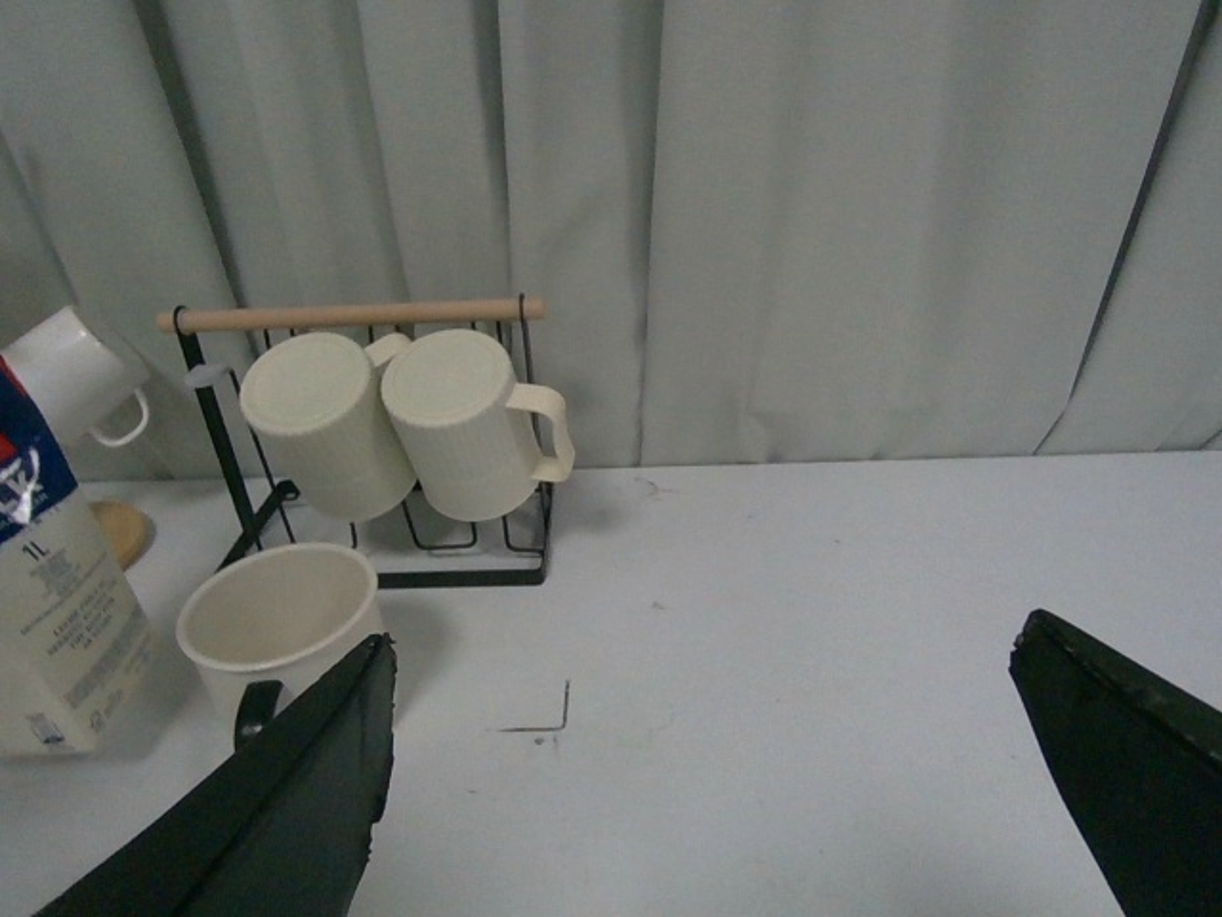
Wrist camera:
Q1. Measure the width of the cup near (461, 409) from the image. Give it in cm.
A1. Around 8.8 centimeters across.

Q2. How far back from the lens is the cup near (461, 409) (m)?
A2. About 0.416 meters from the camera.

